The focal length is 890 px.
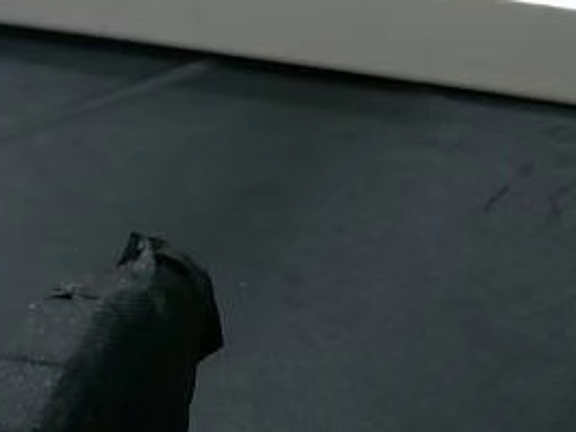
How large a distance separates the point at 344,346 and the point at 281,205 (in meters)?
0.060

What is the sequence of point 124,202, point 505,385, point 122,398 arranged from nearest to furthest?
point 122,398 < point 505,385 < point 124,202

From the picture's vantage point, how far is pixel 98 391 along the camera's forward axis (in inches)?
3.04

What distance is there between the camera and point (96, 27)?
0.333m

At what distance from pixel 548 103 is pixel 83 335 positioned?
254mm

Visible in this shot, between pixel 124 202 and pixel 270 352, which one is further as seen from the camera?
pixel 124 202

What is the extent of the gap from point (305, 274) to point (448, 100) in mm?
108

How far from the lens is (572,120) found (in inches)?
11.58

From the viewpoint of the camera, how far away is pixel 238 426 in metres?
0.184

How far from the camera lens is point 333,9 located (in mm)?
302

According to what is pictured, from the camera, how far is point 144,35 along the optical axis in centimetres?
32.9

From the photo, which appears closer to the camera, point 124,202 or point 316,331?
point 316,331

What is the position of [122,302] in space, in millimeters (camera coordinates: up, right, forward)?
(-8, -15, 86)

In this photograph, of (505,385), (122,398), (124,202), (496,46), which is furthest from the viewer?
(496,46)

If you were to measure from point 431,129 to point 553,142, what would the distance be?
0.040 m

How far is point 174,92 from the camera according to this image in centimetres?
30.7

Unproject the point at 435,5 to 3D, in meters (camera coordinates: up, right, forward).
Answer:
(0.070, 0.049, 0.290)

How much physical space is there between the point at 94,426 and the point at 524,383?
0.136 m

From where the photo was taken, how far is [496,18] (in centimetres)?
28.6

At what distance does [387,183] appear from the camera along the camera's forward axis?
260mm

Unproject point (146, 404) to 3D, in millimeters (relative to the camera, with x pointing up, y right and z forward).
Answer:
(-17, -13, 87)
